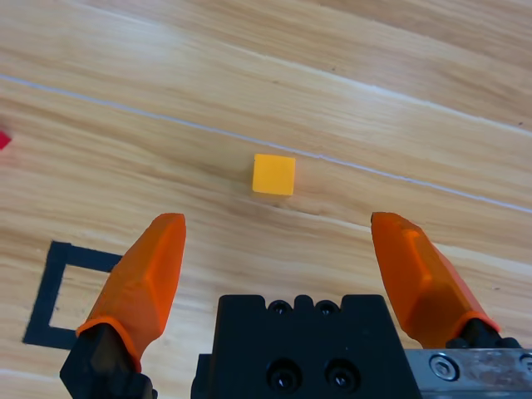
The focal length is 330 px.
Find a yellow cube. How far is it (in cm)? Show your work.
Pixel: (274, 170)
Edges: (254, 173), (293, 176)
Apparent size = sqrt((293 - 254)^2 + (176 - 173)^2) = 39 px
Real size ≈ 4.0 cm
Depth = focal length * real size / apparent size = 330 * 4.0 / 39 = 33.8 cm
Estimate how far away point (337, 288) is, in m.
0.362
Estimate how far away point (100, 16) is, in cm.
35.6
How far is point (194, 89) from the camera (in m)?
0.361
